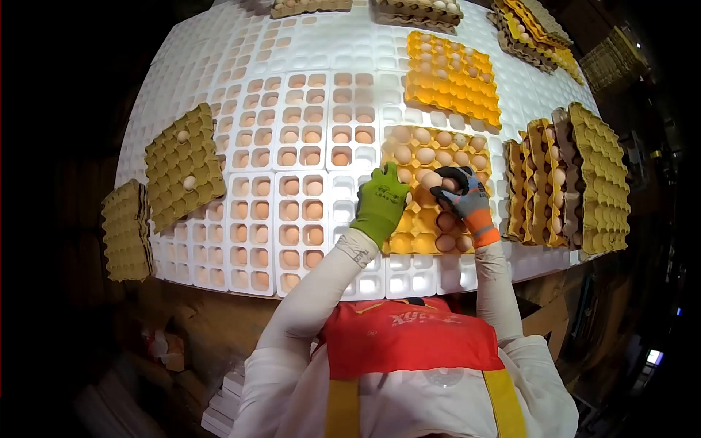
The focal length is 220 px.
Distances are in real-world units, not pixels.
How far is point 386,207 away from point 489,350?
269mm

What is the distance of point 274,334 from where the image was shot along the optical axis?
26.0 centimetres

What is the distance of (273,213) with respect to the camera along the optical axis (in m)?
0.493

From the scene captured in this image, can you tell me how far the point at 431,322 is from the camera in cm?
25.4

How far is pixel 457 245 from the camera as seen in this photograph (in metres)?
0.459

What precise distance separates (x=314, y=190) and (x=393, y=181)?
0.241m

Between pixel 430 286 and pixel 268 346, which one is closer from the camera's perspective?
pixel 268 346

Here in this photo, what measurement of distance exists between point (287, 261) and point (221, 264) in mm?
177

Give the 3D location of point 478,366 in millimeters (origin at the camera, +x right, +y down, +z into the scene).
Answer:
(143, 174, 178)

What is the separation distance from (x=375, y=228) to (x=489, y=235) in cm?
19.3

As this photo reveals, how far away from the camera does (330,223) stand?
0.494 metres

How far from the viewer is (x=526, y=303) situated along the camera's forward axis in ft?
3.559

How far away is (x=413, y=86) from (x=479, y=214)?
37.3 centimetres

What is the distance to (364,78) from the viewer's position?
53.3cm

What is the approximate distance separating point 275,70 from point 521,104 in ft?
2.706

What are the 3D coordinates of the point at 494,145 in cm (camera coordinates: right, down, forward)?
(41.4, -19.4, 53.1)

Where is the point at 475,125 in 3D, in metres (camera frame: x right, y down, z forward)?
(0.350, -0.246, 0.526)

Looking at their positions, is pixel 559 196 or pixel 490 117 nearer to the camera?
pixel 559 196

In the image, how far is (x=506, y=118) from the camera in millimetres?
541

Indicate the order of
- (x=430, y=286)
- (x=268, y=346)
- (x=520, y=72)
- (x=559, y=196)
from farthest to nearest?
(x=520, y=72), (x=430, y=286), (x=559, y=196), (x=268, y=346)

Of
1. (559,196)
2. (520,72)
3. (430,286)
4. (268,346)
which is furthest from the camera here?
(520,72)

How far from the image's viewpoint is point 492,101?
0.505m

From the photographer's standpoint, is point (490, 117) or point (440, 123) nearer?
point (490, 117)
